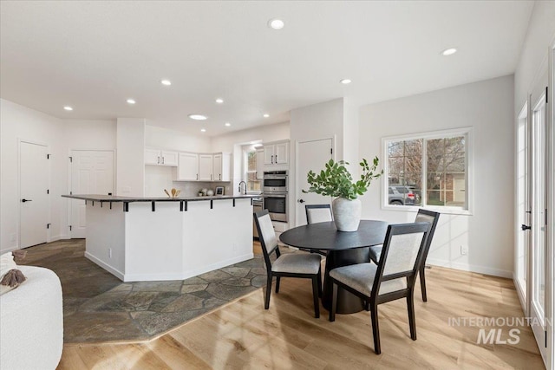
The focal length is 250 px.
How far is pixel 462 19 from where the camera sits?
2.17 metres

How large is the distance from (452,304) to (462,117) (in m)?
2.55

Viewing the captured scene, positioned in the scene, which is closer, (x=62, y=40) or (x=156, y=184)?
(x=62, y=40)

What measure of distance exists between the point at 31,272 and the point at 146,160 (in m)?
4.41

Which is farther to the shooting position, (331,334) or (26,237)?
(26,237)

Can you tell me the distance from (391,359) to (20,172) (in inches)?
252

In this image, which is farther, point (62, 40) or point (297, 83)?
point (297, 83)

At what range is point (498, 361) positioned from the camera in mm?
1735

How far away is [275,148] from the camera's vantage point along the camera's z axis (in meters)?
5.21

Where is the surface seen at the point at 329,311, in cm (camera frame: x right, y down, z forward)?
(49, 121, 240)

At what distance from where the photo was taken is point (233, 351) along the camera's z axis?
1857 mm

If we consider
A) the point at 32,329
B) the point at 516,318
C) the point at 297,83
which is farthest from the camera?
the point at 297,83

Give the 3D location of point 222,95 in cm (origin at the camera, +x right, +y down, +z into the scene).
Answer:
(-89, -144, 402)

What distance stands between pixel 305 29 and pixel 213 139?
17.9 feet

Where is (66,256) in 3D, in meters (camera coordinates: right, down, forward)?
(-3.61, 1.22, 4.28)

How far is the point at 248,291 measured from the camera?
2875 millimetres

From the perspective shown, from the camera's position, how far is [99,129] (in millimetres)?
5641

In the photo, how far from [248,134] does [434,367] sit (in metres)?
5.65

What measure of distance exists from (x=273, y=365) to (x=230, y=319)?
2.32 ft

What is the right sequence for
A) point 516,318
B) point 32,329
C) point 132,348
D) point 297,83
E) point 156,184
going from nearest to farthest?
1. point 32,329
2. point 132,348
3. point 516,318
4. point 297,83
5. point 156,184

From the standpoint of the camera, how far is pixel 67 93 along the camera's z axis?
12.9 feet

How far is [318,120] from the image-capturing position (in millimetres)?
4363

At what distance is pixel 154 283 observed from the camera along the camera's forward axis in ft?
10.2
